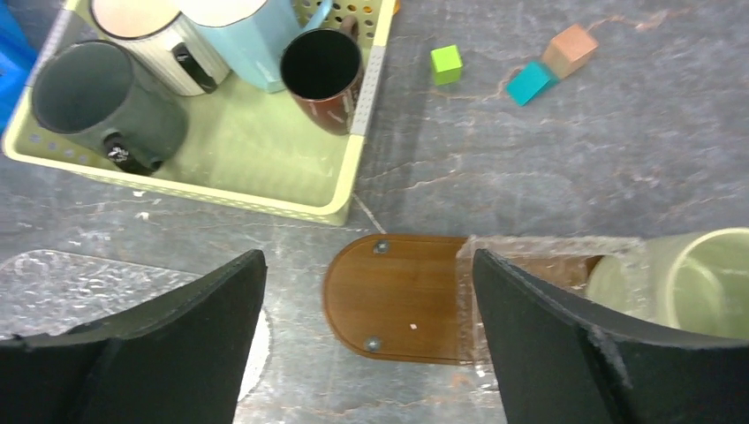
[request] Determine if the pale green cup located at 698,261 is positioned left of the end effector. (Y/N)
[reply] N
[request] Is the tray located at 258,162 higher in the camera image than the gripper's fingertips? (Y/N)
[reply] Y
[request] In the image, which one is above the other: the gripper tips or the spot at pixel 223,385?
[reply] The gripper tips
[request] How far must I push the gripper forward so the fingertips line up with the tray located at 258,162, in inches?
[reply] 7.6 in
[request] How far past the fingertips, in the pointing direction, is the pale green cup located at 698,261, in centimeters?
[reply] 6.8 cm
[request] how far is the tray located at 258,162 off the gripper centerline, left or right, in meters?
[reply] Left 0.111 m
